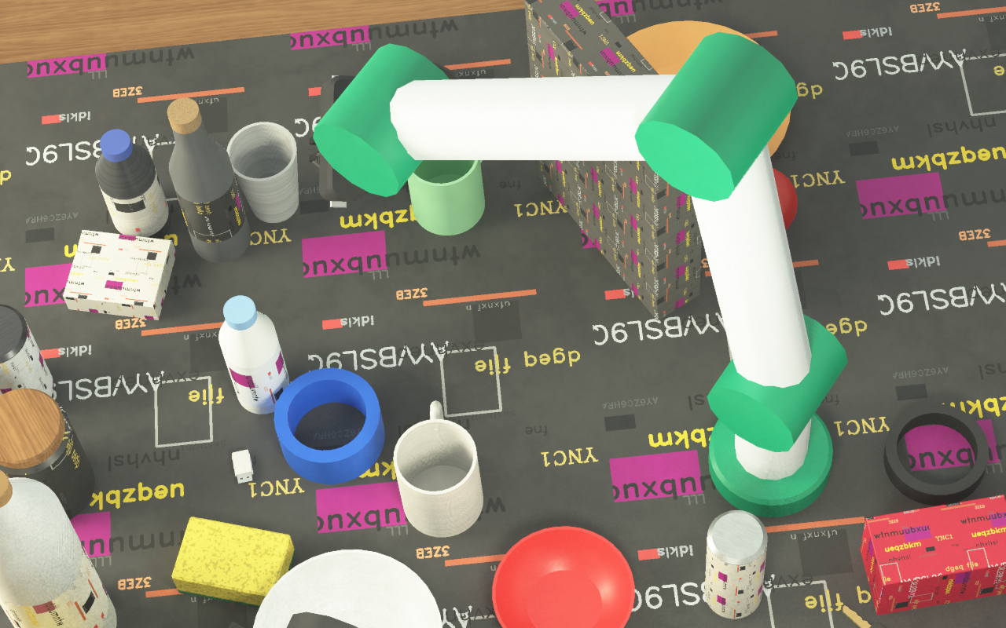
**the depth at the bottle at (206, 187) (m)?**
around 2.32 m

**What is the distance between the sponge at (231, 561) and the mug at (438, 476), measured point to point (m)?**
around 0.22 m

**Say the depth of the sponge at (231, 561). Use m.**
around 2.24 m

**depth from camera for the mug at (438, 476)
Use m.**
around 2.30 m

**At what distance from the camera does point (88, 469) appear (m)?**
around 2.29 m

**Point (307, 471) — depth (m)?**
around 2.29 m

